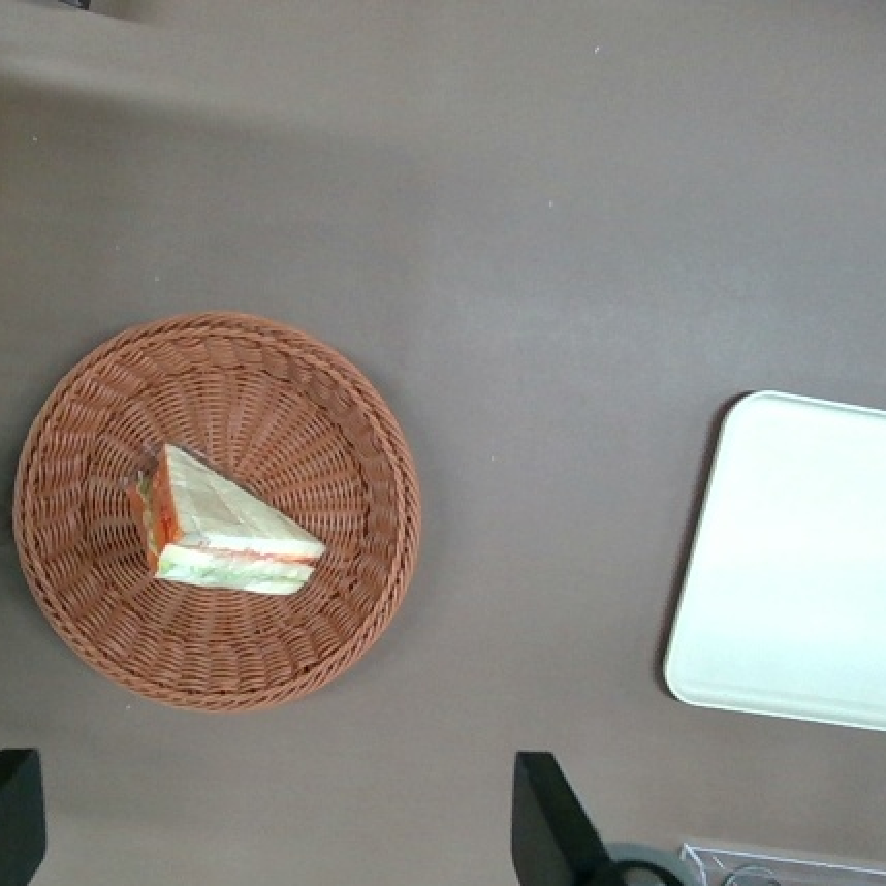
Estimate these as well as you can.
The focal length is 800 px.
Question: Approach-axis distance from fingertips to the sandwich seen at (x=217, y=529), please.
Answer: 14.3 in

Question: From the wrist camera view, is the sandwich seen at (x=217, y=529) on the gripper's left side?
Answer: Yep

